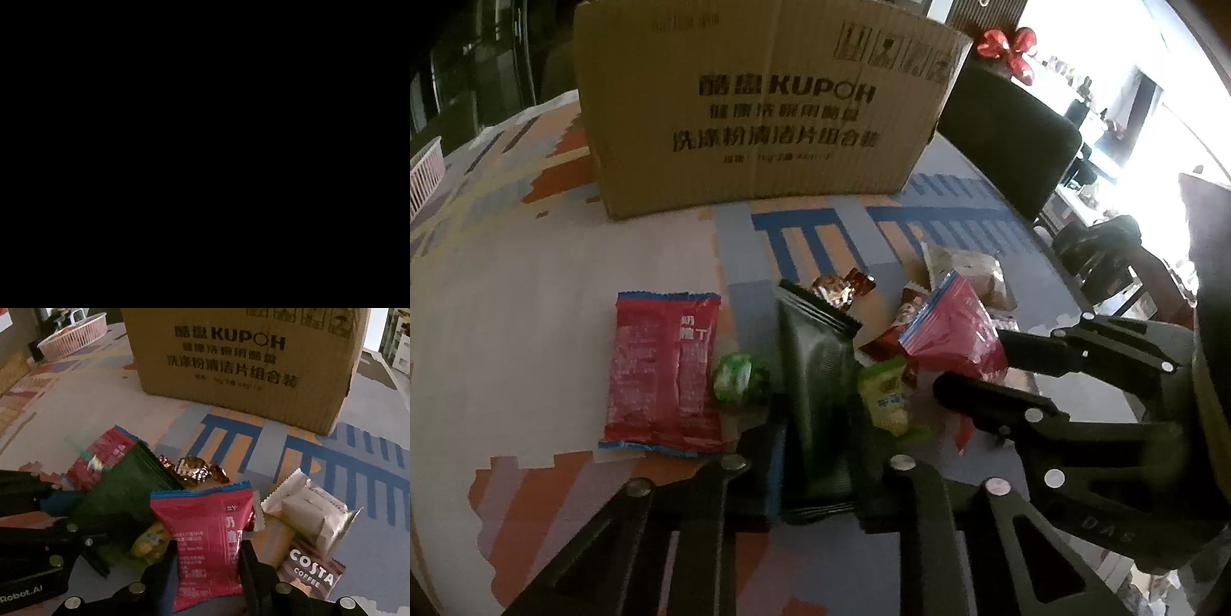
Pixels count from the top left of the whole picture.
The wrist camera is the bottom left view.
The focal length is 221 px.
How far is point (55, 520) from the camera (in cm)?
16.9
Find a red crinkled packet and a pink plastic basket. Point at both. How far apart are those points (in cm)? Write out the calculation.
Red crinkled packet: pixel (207, 538), depth: about 10.6 cm
Pink plastic basket: pixel (78, 334), depth: about 44.7 cm
Offset across the image: about 61.0 cm
Depth offset = 44.7 - 10.6 = 34.1 cm
Total distance = sqrt(offset across the image^2 + depth offset^2) = sqrt(61.0^2 + 34.1^2) = 69.9 cm
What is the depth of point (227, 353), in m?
0.172
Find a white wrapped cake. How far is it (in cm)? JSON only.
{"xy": [314, 516], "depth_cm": 13.0}
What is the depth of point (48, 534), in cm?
8.6
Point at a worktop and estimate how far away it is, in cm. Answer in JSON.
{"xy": [385, 498], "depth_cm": 15.8}
